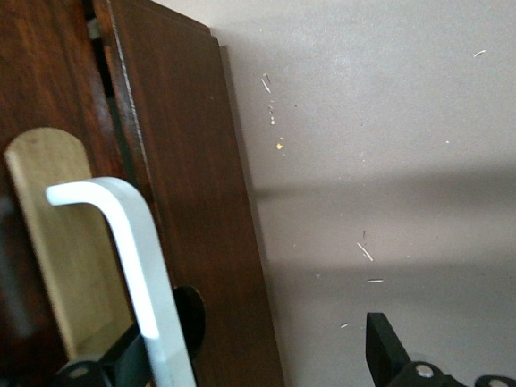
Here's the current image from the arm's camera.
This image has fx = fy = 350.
How much do the fingers need to go left or right to get in line with the handle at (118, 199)?
Options: left 4.6 centimeters | right 4.6 centimeters
-> left 4.6 centimeters
distance camera the handle
Options: 4.2 centimeters | 19.0 centimeters | 11.5 centimeters | 6.9 centimeters
-> 11.5 centimeters
In the wrist camera, up or down from the end effector centerline, how far is the handle?
Options: down 6.3 centimeters | up 6.3 centimeters
-> up 6.3 centimeters
